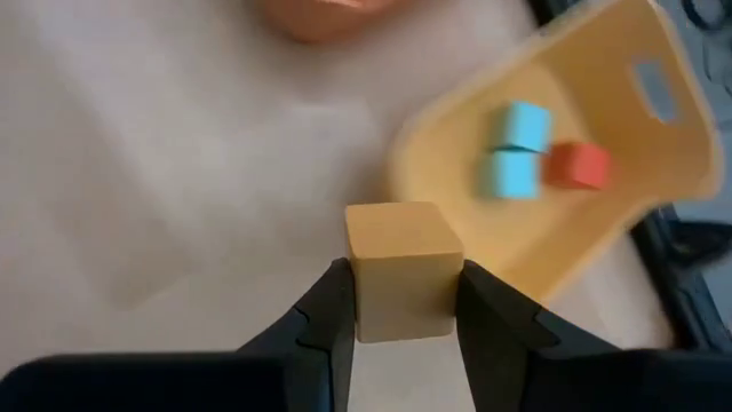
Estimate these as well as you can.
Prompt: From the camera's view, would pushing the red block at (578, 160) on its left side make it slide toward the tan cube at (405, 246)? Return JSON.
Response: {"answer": "no"}

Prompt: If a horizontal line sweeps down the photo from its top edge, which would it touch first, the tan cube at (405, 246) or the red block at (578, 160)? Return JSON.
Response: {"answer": "the red block"}

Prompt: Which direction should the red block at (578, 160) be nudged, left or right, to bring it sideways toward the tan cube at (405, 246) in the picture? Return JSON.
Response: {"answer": "left"}

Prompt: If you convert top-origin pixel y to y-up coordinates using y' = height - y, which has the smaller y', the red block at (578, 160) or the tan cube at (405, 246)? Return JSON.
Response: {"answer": "the tan cube"}

